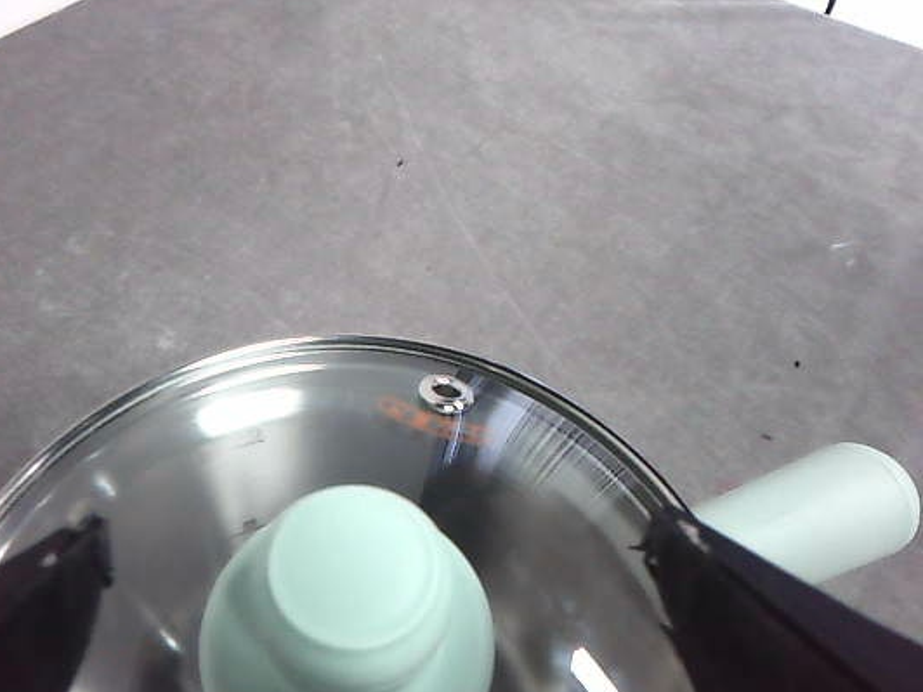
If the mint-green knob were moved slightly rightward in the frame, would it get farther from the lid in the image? yes
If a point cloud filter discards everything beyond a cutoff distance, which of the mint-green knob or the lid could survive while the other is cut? the mint-green knob
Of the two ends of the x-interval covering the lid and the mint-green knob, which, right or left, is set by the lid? left
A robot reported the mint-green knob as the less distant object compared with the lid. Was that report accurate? yes
